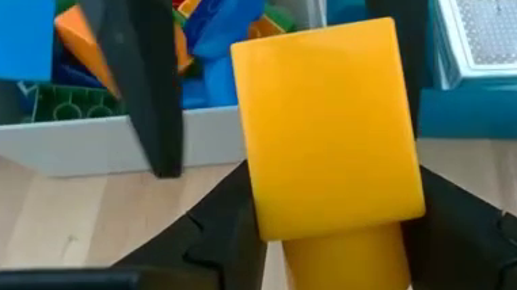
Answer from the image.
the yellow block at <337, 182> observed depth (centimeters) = 8.6
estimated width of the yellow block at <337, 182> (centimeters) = 3.2
